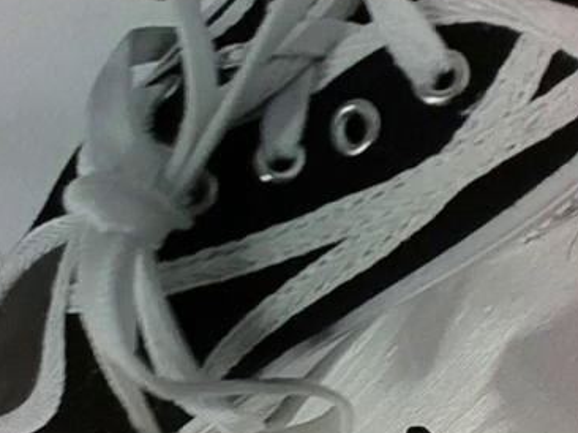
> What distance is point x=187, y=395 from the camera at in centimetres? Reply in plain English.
It's 9.3 cm away.
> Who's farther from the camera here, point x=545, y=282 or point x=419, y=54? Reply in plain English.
Point x=545, y=282 is further away.
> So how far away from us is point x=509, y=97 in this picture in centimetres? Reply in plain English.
Close to 7.0 cm.
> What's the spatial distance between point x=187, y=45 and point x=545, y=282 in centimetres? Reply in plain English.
Somewhere around 8.8 cm.
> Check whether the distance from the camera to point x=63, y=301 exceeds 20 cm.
no
